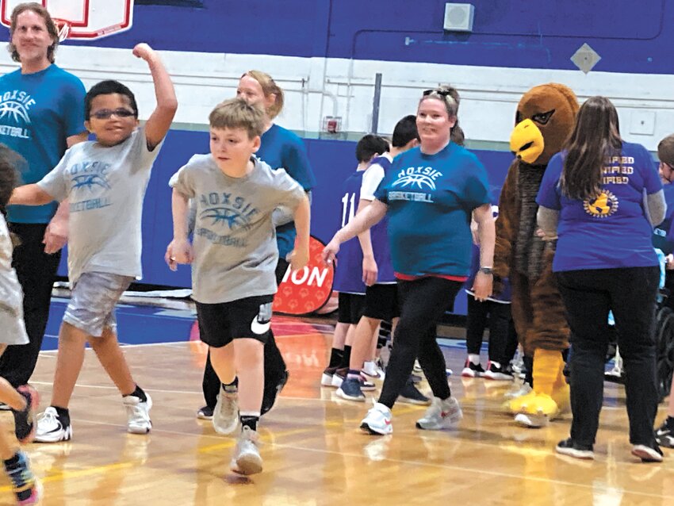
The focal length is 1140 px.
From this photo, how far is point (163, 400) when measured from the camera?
5660 millimetres

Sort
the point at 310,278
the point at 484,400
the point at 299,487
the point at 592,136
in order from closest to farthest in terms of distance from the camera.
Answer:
1. the point at 299,487
2. the point at 592,136
3. the point at 484,400
4. the point at 310,278

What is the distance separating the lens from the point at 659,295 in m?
6.80

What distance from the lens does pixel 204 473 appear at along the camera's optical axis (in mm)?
4082

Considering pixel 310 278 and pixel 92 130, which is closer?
pixel 92 130

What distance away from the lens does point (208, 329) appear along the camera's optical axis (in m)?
4.39

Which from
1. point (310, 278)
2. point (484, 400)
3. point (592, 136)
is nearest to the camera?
point (592, 136)

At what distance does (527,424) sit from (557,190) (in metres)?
1.32

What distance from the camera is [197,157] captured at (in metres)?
4.38

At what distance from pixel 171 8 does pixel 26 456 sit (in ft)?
33.8

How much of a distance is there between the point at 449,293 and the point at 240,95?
1278mm

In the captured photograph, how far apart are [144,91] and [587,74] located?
5092 mm

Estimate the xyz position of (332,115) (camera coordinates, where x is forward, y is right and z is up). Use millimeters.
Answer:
(12664, -49, 1530)

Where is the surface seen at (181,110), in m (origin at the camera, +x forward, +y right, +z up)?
(13.13, -1.79, 1.64)

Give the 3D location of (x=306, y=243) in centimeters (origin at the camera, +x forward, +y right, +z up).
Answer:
(432, -12, 3)

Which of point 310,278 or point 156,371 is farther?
point 310,278

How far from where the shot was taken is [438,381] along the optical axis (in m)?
5.41

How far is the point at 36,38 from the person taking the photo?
4809 mm

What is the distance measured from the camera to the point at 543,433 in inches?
217

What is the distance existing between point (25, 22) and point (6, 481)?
2.04 m

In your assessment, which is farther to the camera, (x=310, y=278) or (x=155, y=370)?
(x=310, y=278)

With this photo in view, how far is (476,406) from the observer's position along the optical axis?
6.31 meters

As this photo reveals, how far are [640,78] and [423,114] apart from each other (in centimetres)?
710
